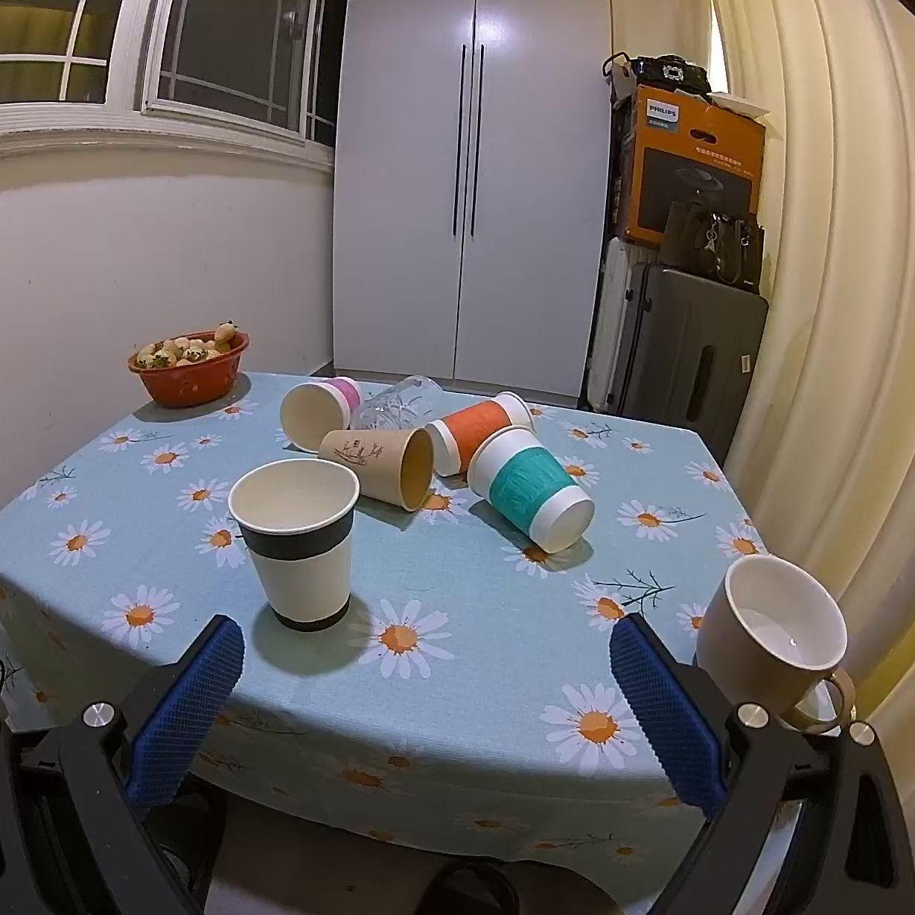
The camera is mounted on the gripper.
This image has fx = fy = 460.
Q1. Determine the physical width of the cup at 294,508. In centimeters, please. Answer in JSON.
A1. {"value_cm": 6.0}

Q2. What does the cup at 294,508 measure lengthwise, in centimeters? Answer in JSON.
A2. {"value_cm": 10.4}

Q3. What depth does the camera see the orange bowl at, in centimeters? Answer in JSON.
A3. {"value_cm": 55.0}

